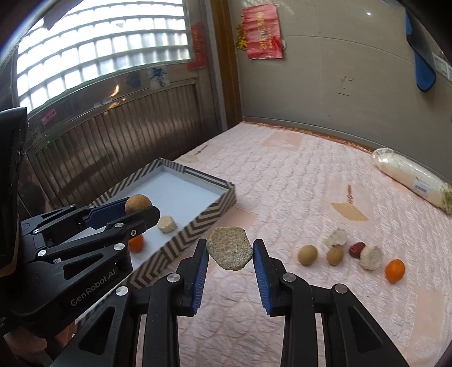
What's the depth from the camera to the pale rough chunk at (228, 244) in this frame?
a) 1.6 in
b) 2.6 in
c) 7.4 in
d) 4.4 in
d)
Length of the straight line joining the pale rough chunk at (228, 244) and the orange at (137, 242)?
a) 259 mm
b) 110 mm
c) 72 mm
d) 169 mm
d)
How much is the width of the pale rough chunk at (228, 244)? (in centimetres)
2.6 cm.
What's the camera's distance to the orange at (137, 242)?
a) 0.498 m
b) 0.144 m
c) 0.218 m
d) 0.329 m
c)
